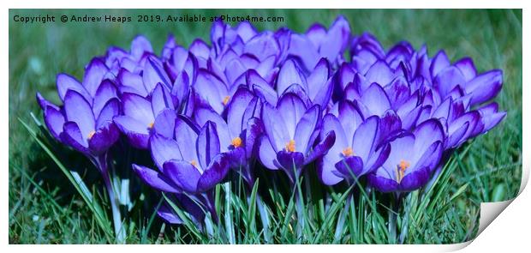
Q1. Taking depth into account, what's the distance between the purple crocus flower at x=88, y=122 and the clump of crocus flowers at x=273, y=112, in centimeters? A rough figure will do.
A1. approx. 13 centimetres

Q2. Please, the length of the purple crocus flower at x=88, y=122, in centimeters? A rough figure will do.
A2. approx. 11 centimetres

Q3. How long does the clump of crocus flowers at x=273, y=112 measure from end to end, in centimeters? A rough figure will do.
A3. approx. 30 centimetres

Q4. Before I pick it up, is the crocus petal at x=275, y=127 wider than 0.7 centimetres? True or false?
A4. true

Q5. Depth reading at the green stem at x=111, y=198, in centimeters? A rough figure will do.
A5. approx. 86 centimetres

